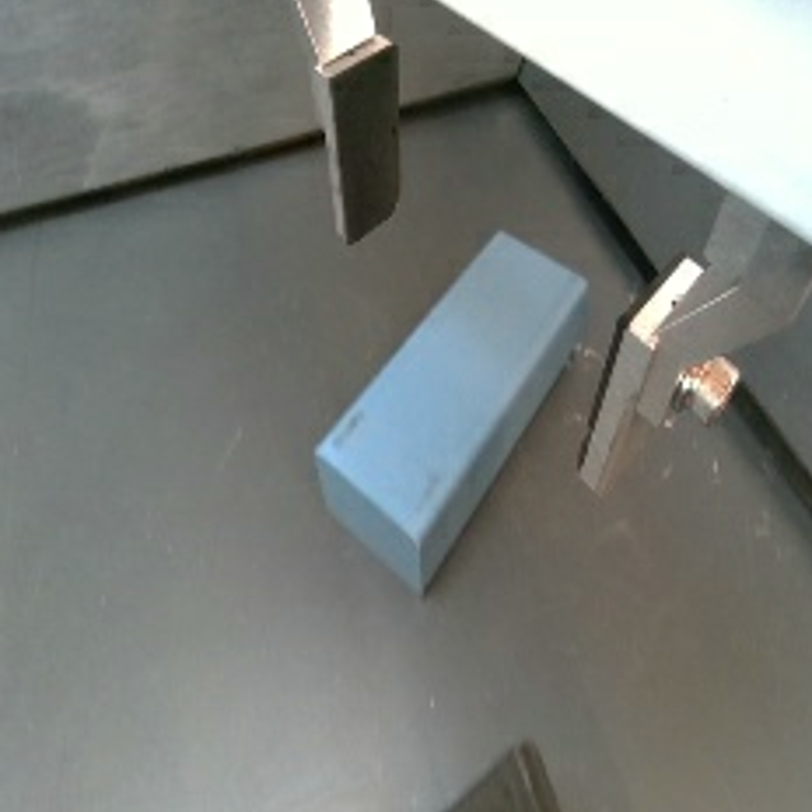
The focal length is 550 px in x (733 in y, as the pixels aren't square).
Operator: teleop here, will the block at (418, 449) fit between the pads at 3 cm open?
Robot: Nope
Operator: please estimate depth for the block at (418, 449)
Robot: About 162 mm
